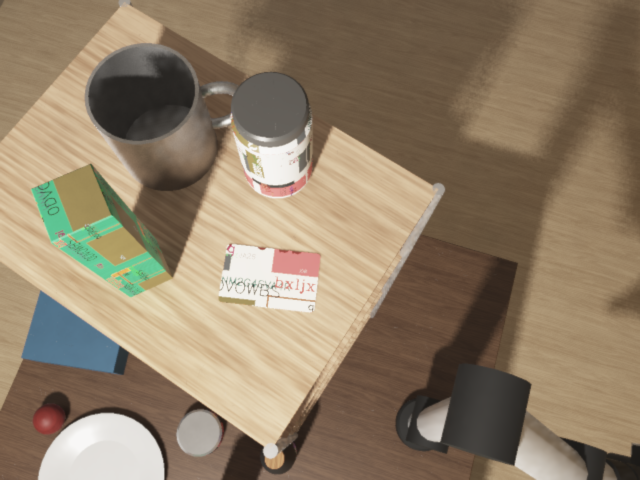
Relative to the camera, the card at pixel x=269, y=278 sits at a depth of 21.9 inches.
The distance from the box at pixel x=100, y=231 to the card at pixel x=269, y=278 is 7.4 inches.
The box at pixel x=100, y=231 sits 15.8 inches from the camera.
